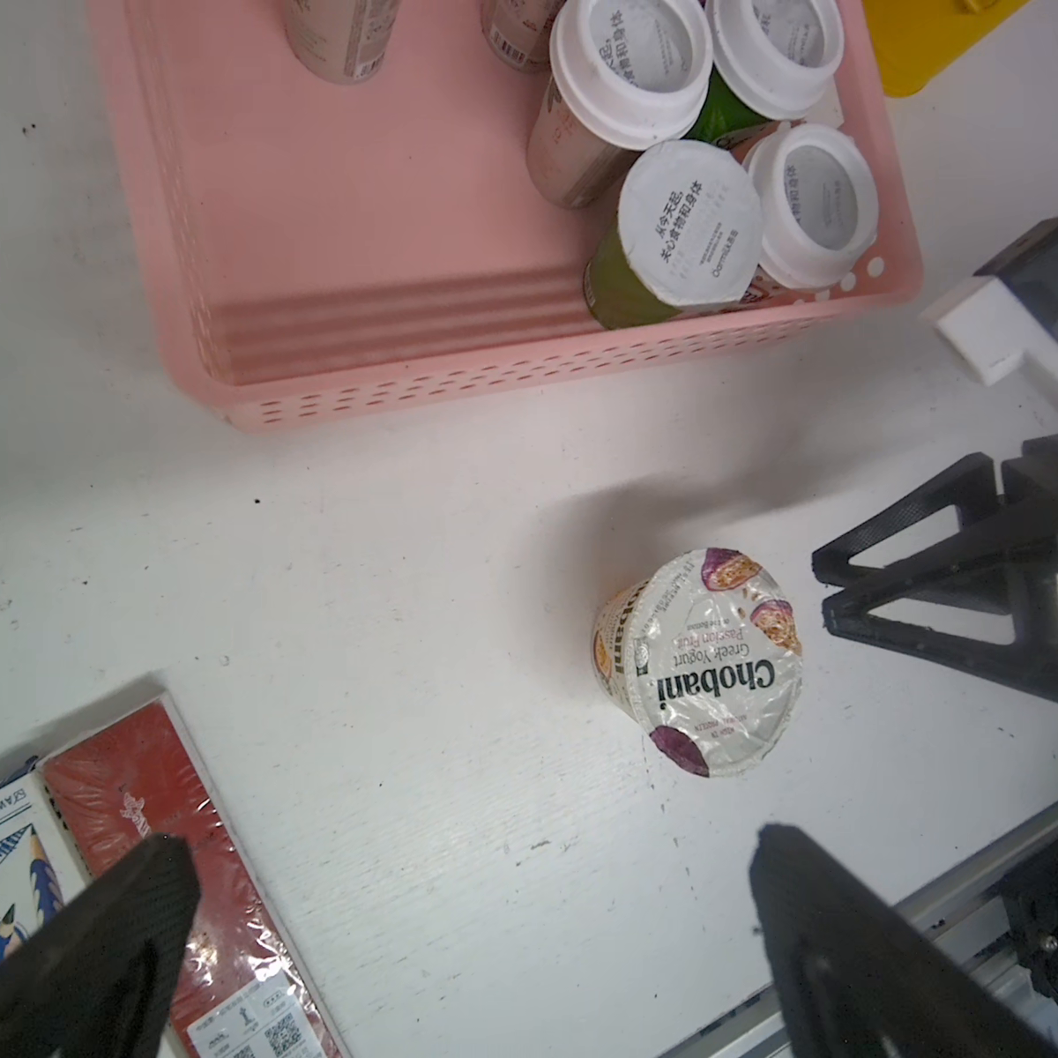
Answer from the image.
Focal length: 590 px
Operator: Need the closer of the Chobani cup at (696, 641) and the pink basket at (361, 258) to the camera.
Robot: Chobani cup
